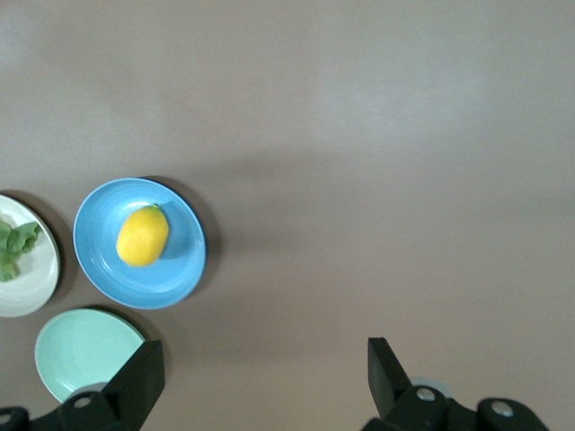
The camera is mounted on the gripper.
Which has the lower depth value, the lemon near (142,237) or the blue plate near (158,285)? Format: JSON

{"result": "lemon"}

